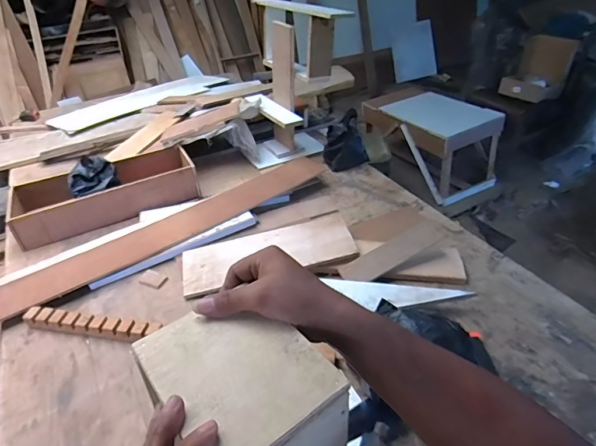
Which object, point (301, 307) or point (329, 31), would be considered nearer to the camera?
point (301, 307)

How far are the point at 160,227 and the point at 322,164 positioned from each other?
63.4 cm

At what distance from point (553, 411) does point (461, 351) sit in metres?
0.246

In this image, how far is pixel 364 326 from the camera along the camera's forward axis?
14.65 inches

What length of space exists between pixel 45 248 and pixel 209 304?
104.4 cm

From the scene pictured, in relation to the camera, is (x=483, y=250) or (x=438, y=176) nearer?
(x=483, y=250)

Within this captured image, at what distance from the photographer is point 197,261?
1110 mm

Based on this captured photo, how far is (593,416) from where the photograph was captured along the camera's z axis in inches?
30.36

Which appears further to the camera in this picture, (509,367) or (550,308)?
(550,308)

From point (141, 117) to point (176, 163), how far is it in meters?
0.516

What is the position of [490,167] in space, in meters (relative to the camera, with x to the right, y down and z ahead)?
(1.171, -0.344, 2.527)

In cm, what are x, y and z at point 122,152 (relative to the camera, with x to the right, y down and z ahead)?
(-68.7, -27.8, 157.5)

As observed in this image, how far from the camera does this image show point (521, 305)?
3.206 feet

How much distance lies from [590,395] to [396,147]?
198.1cm

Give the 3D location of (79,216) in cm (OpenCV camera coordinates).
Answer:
(-67.4, -2.0, 124.9)

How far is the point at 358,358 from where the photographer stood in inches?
15.36

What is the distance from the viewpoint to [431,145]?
2.377m

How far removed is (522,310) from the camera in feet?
3.179

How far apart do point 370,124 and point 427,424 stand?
8.230ft

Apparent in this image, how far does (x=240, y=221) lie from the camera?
4.043 feet

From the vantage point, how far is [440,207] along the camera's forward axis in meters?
2.438

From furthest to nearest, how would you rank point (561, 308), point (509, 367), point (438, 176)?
point (438, 176), point (561, 308), point (509, 367)

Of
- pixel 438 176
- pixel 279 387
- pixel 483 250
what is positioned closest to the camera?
pixel 279 387
